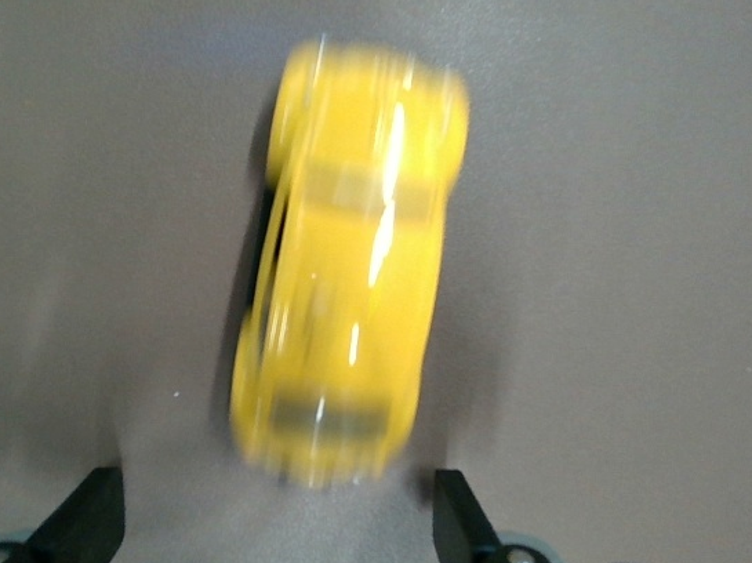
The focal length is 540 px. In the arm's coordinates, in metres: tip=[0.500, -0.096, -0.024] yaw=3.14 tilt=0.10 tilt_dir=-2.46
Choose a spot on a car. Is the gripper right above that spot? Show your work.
Car: pixel (348, 264)
Spot straight below the gripper: (282, 480)
Error right in the picture ≈ 0.014 m
Error up in the picture ≈ 0.067 m
Picture right, in the arm's axes = (cos(yaw), sin(yaw)) = (cos(3.14), sin(3.14)) = (-1.000, 0.002)
Picture up, in the arm's axes = (-sin(yaw), cos(yaw)) = (-0.002, -1.000)
Move = error right × picture right + error up × picture up = 0.014 × (-1.000, 0.002) + 0.067 × (-0.002, -1.000) = (-0.014, -0.067) m
Target = tip + move = (0.500, -0.096) + (-0.014, -0.067) = (0.486, -0.163) m
Length of the move = √((-0.014)² + (-0.067)²) = 0.068 m
Lined up (within 0.02 m)? 0.068 ≥ 0.02, so no
